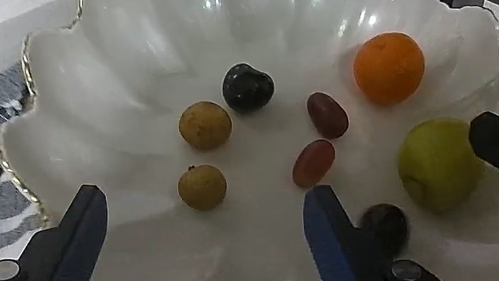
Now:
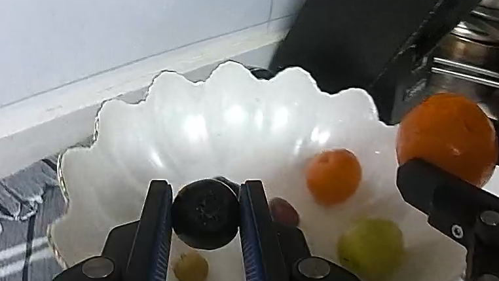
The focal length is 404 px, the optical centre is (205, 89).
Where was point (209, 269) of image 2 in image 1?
[228, 190]
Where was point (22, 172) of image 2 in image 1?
[0, 75]
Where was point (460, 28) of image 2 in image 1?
out of view
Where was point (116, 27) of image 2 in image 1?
out of view
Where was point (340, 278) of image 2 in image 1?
on the gripper
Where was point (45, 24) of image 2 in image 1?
out of view
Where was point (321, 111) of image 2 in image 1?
out of view
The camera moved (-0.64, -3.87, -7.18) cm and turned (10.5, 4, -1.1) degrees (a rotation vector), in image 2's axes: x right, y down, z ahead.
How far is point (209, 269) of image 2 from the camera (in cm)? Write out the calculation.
Same point in image 1: (228, 190)
Lens distortion: too large to triangulate
Estimated depth ≈ 26.5 cm
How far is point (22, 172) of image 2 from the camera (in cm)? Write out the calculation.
Same point in image 1: (0, 75)
Lens distortion: too large to triangulate
Estimated depth ≈ 32.4 cm
